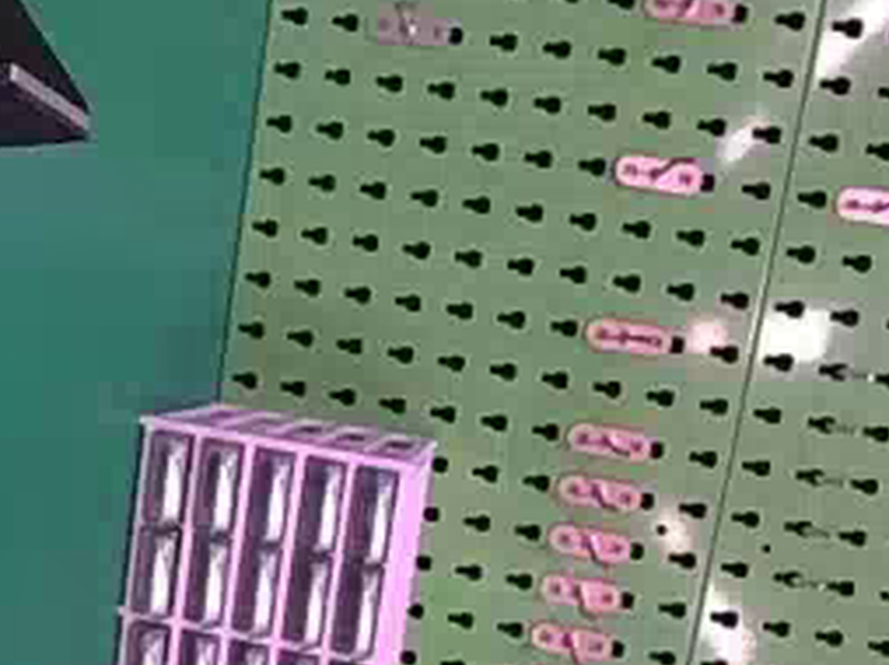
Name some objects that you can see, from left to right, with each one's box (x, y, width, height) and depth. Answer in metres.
pink pegboard hook: [532, 623, 91, 42], 0.739 m
pink pegboard hook: [542, 574, 88, 42], 0.733 m
pink pegboard hook: [550, 525, 84, 42], 0.727 m
pink pegboard hook: [556, 476, 92, 38], 0.724 m
pink pegboard hook: [567, 424, 95, 38], 0.719 m
pink pegboard hook: [588, 318, 94, 39], 0.707 m
pink pegboard hook: [612, 154, 102, 42], 0.687 m

